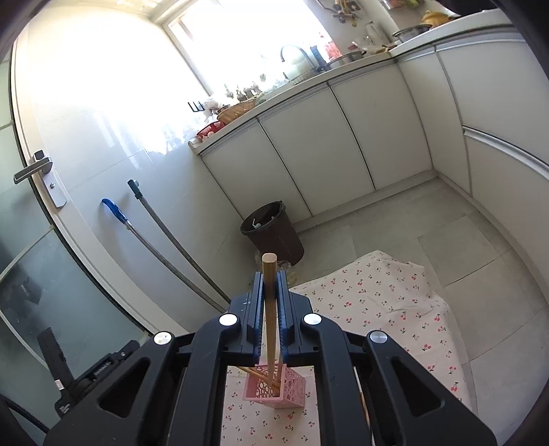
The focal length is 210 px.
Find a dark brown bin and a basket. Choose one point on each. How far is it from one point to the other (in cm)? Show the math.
Dark brown bin: at (275, 236), depth ~ 101.1 cm
Basket: at (239, 109), depth ~ 105.1 cm
Difference in the image plane ~ 73.3 cm
Depth difference = 105.1 - 101.1 = 4.0 cm
Distance = sqrt(difference in the image plane**2 + depth difference**2) = sqrt(73.3**2 + 4.0**2) = 73.4 cm
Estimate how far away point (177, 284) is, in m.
0.718
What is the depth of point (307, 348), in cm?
6.9
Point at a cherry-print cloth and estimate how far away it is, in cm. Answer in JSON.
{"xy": [378, 291], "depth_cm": 41.9}
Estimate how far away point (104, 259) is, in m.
0.403
